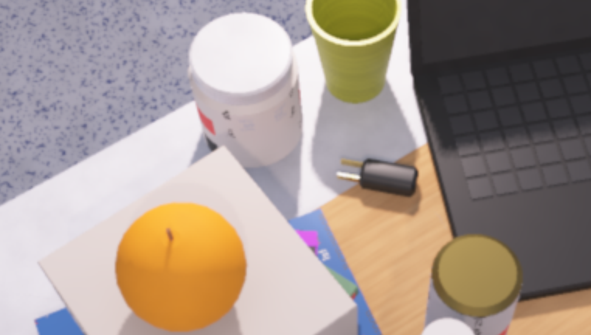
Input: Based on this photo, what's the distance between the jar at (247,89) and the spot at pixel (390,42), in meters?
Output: 0.12 m
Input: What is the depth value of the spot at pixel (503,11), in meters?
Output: 0.79 m
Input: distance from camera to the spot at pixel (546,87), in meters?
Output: 0.79 m
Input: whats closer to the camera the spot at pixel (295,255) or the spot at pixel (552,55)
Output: the spot at pixel (295,255)
